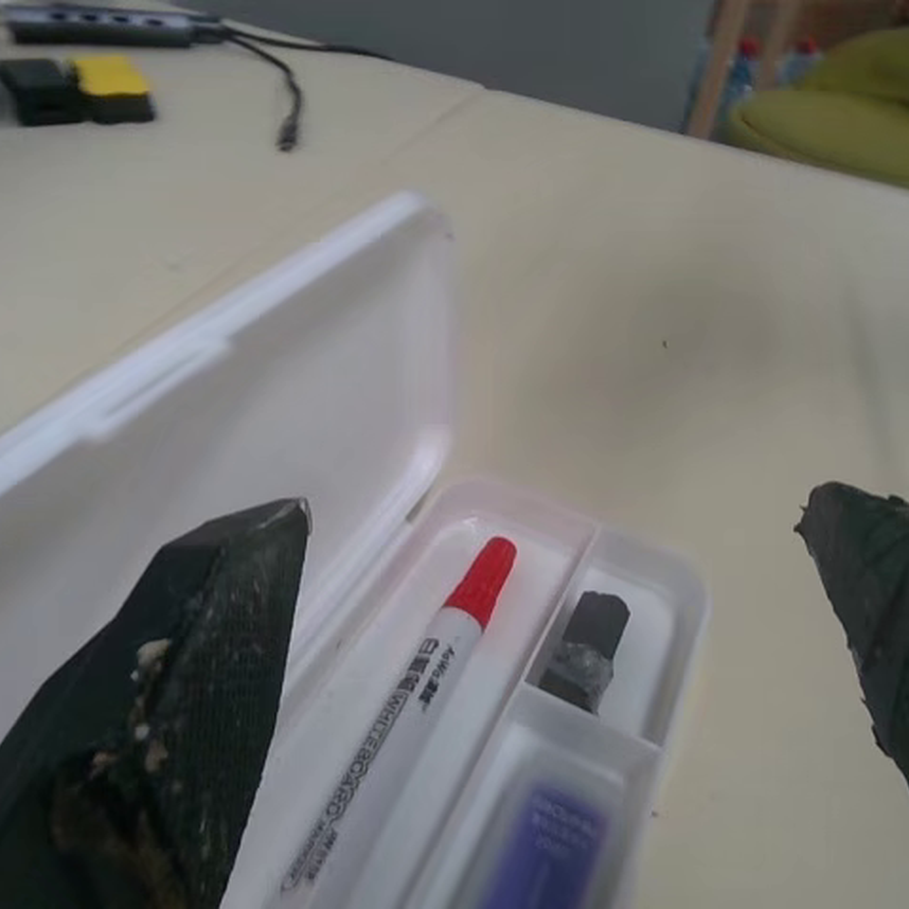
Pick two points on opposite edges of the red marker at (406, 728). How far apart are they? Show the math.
Physical span ≈ 1.4 cm
Endpoints: (378, 714), (427, 739)
Span in the image = sqrt((427 - 378)^2 + (739 - 714)^2) = 55 px
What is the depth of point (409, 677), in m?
0.20
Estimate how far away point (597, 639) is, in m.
0.22
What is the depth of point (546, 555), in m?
0.24
